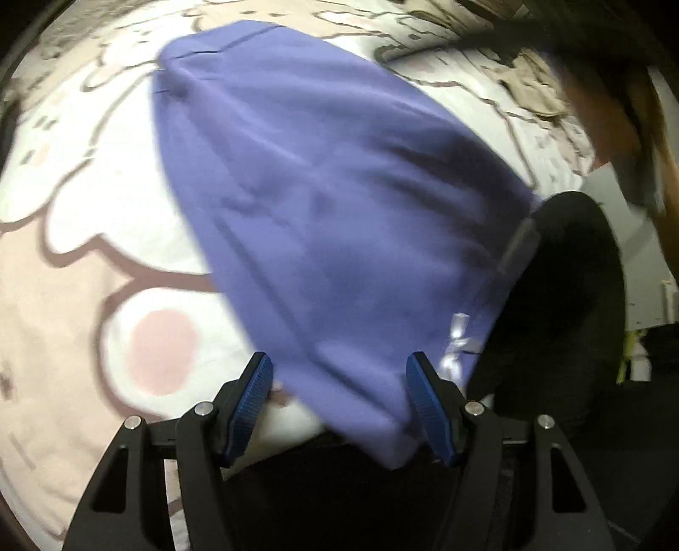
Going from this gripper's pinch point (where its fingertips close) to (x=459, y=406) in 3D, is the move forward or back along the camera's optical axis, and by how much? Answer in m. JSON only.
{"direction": "back", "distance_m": 0.056}

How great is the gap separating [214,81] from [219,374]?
0.733 ft

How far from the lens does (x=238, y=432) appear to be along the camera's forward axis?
0.232 ft

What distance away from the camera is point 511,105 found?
31.4 centimetres

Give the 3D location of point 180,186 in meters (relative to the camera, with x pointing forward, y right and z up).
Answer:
(0.145, -0.107, 0.071)

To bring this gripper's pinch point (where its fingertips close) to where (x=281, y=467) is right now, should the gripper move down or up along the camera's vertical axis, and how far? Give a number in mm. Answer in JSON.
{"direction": "down", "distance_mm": 64}

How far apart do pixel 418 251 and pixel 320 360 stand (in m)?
0.085

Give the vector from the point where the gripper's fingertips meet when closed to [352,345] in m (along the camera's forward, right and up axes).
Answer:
(0.008, 0.009, 0.005)

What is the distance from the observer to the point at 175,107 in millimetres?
148

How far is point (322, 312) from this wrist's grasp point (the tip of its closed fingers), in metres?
0.026

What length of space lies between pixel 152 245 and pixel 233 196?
6.2cm

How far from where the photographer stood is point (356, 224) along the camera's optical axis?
0.486ft

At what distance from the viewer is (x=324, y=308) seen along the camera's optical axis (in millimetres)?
140

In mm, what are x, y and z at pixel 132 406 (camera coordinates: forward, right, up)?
(105, -119, -67)

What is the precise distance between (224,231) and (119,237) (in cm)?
8.3

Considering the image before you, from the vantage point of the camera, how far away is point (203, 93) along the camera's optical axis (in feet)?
0.476

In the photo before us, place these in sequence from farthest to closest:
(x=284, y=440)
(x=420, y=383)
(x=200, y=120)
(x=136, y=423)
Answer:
(x=200, y=120) > (x=284, y=440) > (x=420, y=383) > (x=136, y=423)

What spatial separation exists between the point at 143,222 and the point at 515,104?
23.81 inches

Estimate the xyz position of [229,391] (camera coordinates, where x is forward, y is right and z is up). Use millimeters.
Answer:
(84, -39, -37)

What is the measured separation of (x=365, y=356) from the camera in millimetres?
138

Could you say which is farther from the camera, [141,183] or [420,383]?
[141,183]

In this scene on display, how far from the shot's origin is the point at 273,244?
0.142 metres

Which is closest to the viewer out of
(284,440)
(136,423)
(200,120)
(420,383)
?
(136,423)

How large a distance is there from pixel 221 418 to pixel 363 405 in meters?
0.082

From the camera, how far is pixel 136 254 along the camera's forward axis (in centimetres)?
13.1

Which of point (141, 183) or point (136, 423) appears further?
point (141, 183)
